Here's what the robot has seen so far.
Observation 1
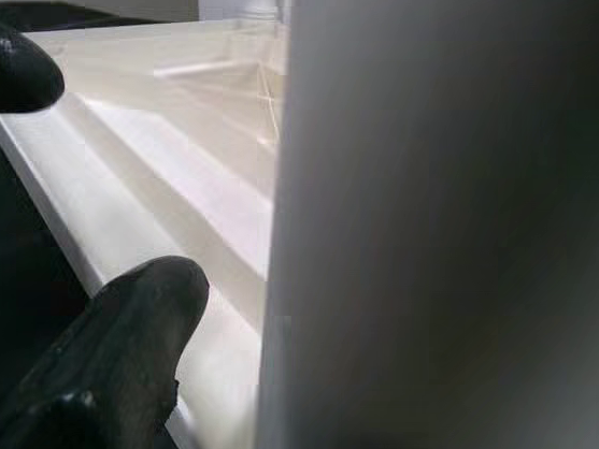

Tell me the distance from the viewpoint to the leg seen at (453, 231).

0.075 metres

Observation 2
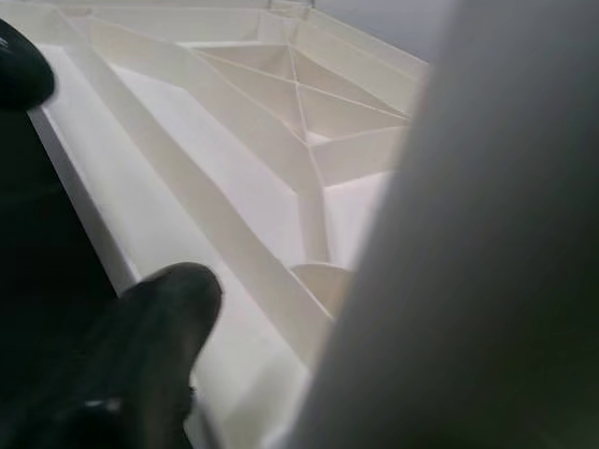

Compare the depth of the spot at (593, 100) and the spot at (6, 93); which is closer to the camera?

the spot at (593, 100)

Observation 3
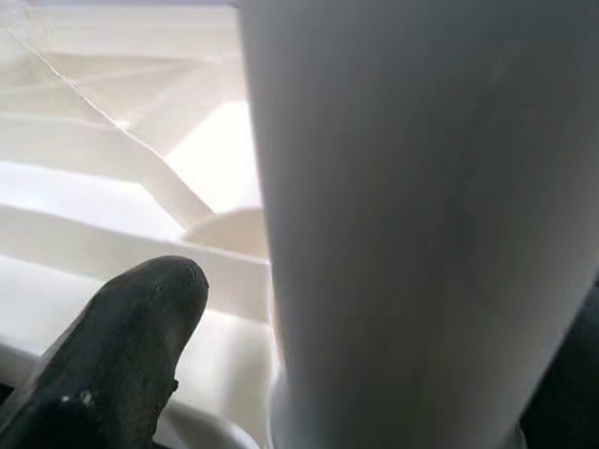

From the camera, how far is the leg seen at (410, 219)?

0.046 metres

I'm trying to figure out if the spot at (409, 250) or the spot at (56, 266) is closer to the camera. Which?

the spot at (409, 250)

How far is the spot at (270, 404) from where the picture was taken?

0.088 metres

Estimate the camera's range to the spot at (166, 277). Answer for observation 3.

0.080 metres

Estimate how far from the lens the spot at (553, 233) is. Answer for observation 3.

0.048 metres

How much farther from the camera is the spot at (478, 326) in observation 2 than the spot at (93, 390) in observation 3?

0.023 metres

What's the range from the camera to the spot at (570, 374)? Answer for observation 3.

0.061 metres

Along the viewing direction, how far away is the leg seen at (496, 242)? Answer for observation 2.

0.074 metres

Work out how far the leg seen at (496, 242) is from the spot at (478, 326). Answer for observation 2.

0.016 metres

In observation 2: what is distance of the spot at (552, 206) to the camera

0.068 metres

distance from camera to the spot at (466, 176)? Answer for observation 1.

0.071 metres

